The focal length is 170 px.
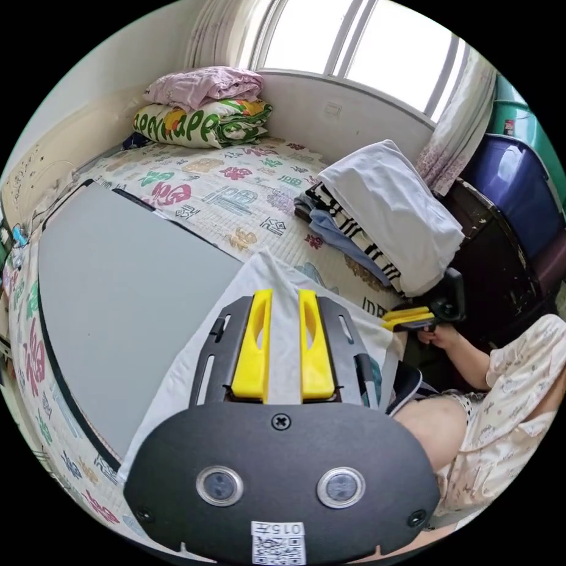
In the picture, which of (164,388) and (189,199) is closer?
(164,388)

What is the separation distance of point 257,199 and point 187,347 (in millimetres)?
702

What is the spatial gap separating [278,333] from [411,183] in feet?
2.368

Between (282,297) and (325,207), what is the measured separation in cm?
38.0

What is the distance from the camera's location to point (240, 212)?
0.683 m

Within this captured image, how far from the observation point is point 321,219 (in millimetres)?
629

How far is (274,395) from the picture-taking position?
33.0cm

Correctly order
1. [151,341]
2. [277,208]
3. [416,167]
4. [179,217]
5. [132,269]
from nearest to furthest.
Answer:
[151,341] < [132,269] < [179,217] < [277,208] < [416,167]

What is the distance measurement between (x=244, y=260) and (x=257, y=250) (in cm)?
6.3

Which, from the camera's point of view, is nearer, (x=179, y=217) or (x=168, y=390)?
(x=168, y=390)

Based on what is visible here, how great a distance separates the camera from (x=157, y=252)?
47.9cm

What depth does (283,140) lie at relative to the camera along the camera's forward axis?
59.65 inches

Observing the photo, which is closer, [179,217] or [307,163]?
[179,217]

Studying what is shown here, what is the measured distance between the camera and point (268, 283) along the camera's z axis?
1.589ft

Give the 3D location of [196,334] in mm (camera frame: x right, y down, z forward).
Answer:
(-208, 122, 370)

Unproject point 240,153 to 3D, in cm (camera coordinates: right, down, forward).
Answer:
(-35.2, -105.6, 114.5)

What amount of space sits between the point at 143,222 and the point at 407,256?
99.9 cm

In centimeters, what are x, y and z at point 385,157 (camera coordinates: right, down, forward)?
(39.5, -49.3, 49.3)

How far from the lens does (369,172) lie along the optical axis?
1.553ft

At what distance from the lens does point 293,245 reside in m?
0.632

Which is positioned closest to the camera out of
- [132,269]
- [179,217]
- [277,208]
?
[132,269]

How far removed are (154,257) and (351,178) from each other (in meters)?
0.684

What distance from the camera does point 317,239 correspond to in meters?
0.682
